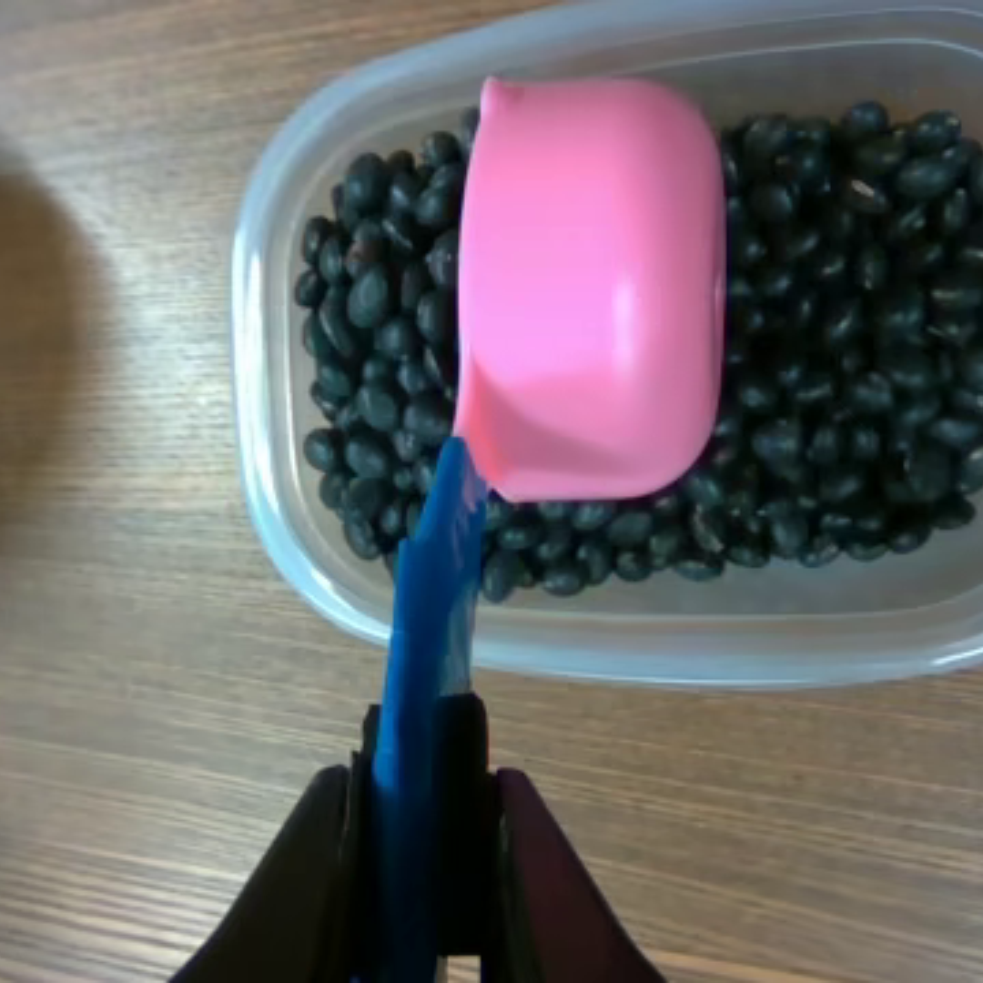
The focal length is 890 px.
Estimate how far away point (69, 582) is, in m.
0.29
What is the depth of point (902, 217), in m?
0.17
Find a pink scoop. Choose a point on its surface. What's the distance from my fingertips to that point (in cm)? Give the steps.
Where the fingertips would meet: pixel (425, 815), depth: about 9.5 cm
Pink scoop: pixel (591, 206), depth: about 13.4 cm
Ahead = object depth - fingertip depth = 13.4 - 9.5 = 3.9 cm
Right of the fingertips: about 2.5 cm
Down from the fingertips: about -7.8 cm
Total distance = sqrt(ahead^2 + right^2 + down^2) = sqrt(3.9^2 + 2.5^2 + (-7.8)^2) = 9.1 cm
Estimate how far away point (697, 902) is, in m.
0.23
